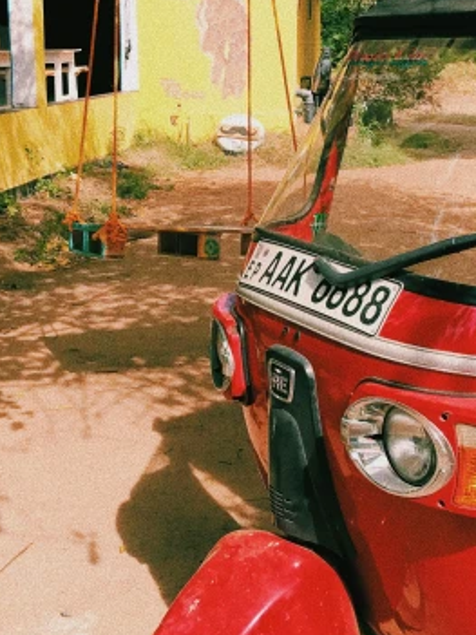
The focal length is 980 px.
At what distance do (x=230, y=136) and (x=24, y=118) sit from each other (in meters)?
4.76

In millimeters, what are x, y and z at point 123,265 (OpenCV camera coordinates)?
(-963, -446, 8198)

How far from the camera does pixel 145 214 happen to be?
10393 mm

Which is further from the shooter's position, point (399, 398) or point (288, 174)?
point (288, 174)

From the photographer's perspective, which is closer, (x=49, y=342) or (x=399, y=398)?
(x=399, y=398)

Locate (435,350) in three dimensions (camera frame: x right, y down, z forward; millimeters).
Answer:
(444, 71, 2235)

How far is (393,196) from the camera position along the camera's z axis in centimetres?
282

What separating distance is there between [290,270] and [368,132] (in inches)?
19.8

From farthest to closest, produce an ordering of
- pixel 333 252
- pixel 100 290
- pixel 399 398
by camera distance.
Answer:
pixel 100 290
pixel 333 252
pixel 399 398

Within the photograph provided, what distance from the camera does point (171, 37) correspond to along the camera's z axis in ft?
45.8

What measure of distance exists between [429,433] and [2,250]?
6782 millimetres

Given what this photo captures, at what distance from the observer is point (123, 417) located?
503 centimetres

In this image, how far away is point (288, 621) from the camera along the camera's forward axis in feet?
7.99

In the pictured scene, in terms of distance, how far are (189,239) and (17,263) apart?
16.9ft

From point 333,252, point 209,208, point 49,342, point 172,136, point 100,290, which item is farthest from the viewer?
point 172,136

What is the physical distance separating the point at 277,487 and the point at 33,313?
4571 millimetres

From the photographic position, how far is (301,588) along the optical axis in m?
2.48

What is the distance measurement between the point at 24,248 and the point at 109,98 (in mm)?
4623

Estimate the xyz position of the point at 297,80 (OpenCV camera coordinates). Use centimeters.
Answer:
(118, -467, 1903)

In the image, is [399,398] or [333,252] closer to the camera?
[399,398]

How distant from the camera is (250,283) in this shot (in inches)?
112

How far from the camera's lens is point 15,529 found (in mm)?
3916

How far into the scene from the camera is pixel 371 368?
235cm
